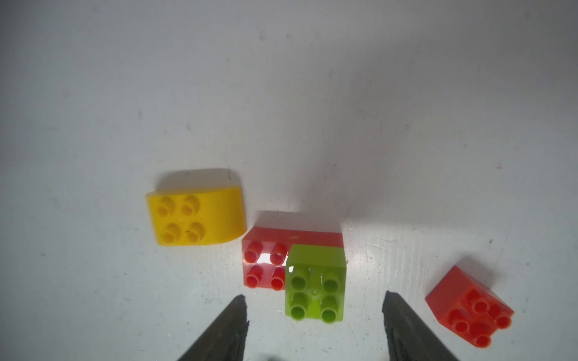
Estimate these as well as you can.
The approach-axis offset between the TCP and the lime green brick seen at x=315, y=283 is 13 millimeters.
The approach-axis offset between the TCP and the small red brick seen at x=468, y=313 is 18 millimeters.
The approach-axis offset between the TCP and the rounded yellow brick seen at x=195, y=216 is 42 millimeters.
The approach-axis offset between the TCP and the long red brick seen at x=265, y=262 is 32 millimeters.
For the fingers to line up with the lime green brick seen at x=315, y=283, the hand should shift 4 millimeters right.
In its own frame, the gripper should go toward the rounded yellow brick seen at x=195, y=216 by 69 millimeters left and 16 millimeters up.
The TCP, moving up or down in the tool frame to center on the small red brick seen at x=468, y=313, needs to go 34 millimeters down.
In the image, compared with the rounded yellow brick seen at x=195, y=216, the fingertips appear lower.
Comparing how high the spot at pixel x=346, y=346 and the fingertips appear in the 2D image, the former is lower.
